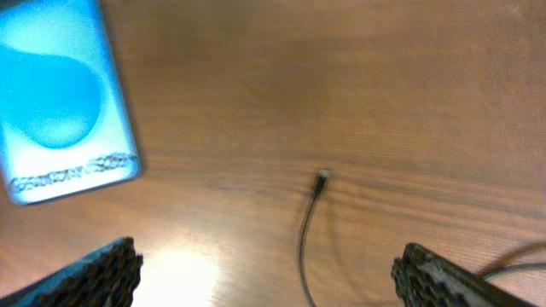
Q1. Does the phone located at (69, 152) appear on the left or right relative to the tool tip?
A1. Left

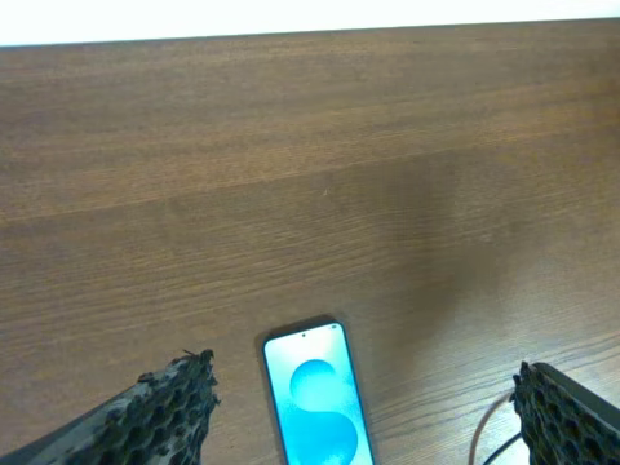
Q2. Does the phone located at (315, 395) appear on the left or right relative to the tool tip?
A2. Left

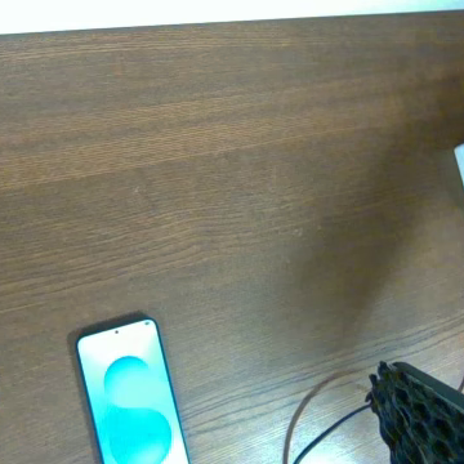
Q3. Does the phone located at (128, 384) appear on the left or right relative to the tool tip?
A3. Left

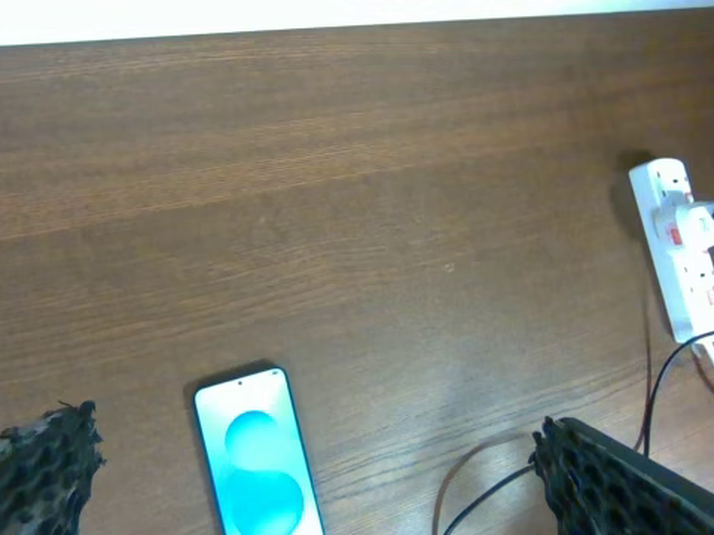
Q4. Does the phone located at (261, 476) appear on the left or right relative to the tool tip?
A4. Left

